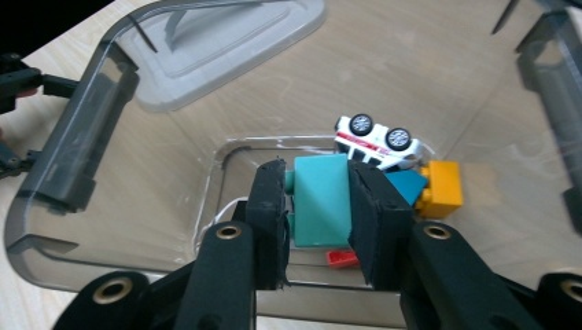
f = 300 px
How far away does the surface at (128, 200) sit from the point where this was shot? Tell me briefly. 0.193 meters.
Between the teal block at (319, 200) and the surface at (343, 237), what's the distance? Tell me briefly. Roughly 0.014 meters.
please estimate depth for the white toy car at (376, 142)
Tell me briefly. About 0.210 meters.
Tell me the distance between the surface at (124, 70) and the surface at (402, 102). Tell me briefly. I get 0.227 meters.
What distance is there between the white toy car at (376, 142) and the orange block at (444, 186)? Tell me briefly. approx 0.053 meters
In terms of depth, which comes first from the camera: the teal block at (319, 200) or the orange block at (444, 186)? Tell me briefly. The teal block is in front.
Quick sanity check: the surface at (343, 237) more than 0.048 meters out from the camera? Answer yes or no. yes
Does the surface at (536, 259) sit beyond the 0.3 meters mark from the camera? Answer yes or no. no
